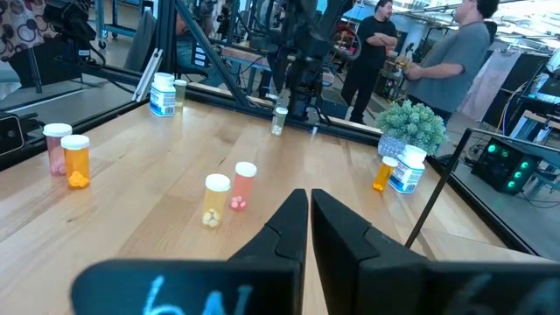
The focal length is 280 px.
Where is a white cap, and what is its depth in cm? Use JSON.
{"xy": [59, 130], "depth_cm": 32.7}
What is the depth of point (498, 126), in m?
3.696
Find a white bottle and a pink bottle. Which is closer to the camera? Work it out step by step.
White bottle: at (162, 92), depth ≈ 56.8 cm
Pink bottle: at (246, 169), depth ≈ 35.5 cm
Depths: 35.5 < 56.8
Closer to the camera: pink bottle
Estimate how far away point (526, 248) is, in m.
0.415
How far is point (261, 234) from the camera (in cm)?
7.0
